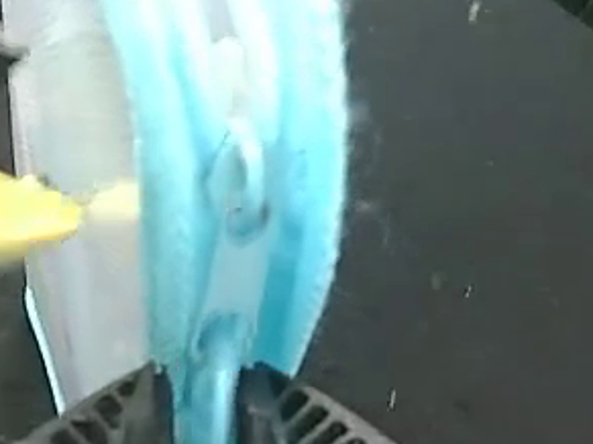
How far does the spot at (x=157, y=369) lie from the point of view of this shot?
Estimated at 13.0cm.
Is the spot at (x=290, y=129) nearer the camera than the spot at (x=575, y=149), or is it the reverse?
The closer one is the spot at (x=290, y=129).
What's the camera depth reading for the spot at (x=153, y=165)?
Looks like 12.0cm.
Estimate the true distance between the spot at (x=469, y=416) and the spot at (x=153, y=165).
roughly 23.1cm
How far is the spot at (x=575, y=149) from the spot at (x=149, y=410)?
About 33.6cm.
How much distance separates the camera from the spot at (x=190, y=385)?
Looks like 13.4cm.
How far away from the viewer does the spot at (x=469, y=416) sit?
32.4cm.
